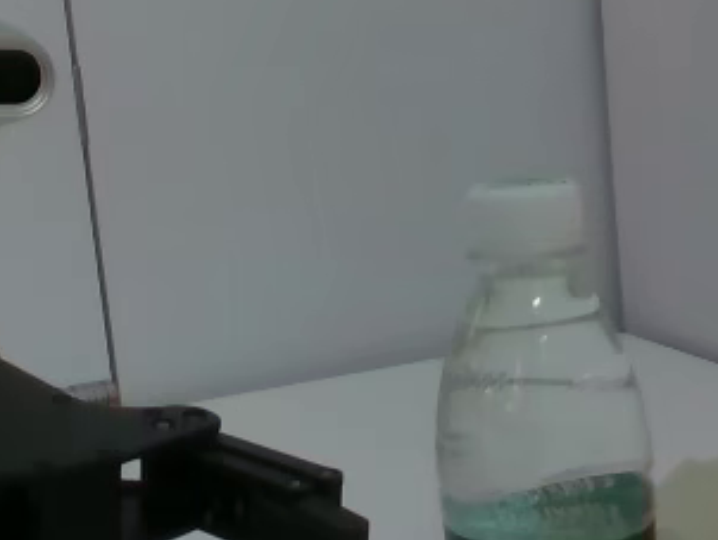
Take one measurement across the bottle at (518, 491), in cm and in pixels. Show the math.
True size ≈ 5.8 cm
Endpoints: (441, 498), (652, 481)
Size in pixels = √((652 - 441)² + (498 - 481)²) = 212 px
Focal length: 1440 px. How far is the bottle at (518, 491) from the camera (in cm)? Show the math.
Depth = focal length × true size / size in pixels = 1440 × 5.8 / 212 = 39.4 cm
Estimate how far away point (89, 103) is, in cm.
84.8
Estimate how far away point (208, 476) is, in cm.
36.1
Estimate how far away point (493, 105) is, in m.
0.928
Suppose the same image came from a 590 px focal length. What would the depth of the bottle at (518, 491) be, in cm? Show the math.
Depth = focal length × true size / size in pixels = 590 × 5.8 / 212 = 16.1 cm
